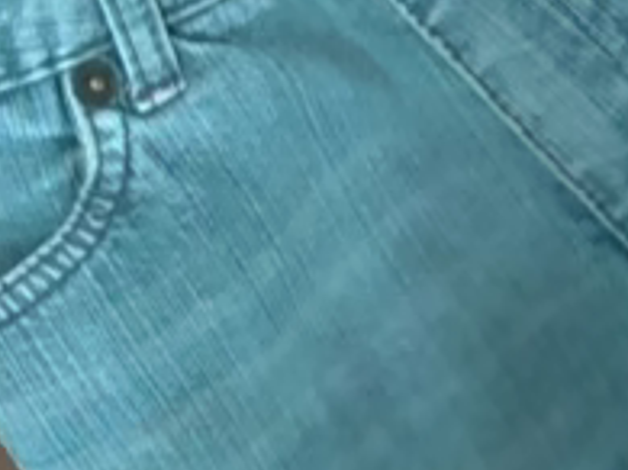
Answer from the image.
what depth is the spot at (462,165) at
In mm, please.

296 mm

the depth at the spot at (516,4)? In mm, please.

289 mm

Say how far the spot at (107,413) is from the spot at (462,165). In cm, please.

12.0 cm

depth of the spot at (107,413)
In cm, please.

28.2 cm

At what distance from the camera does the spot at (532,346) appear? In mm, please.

319 mm

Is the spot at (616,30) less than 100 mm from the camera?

Nope

